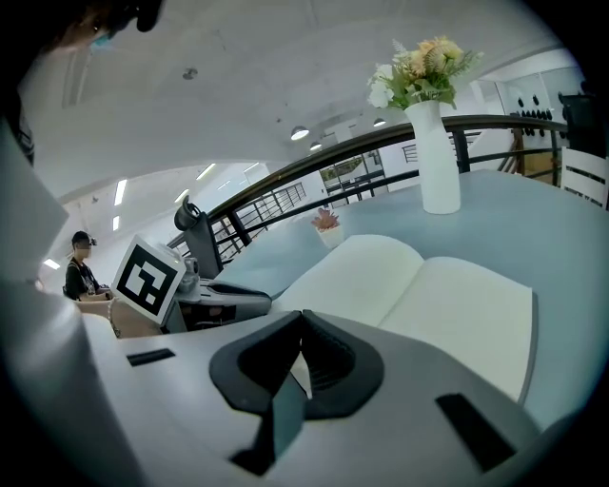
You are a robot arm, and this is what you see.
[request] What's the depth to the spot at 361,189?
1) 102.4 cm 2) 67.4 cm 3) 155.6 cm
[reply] 2
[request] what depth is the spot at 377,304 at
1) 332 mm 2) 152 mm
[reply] 2
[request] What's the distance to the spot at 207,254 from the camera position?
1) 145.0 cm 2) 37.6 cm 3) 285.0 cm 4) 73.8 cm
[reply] 4
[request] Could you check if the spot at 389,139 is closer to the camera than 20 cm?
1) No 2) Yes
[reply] 1
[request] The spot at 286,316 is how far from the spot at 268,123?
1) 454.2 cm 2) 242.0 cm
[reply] 1
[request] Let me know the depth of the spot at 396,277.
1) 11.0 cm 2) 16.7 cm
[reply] 2
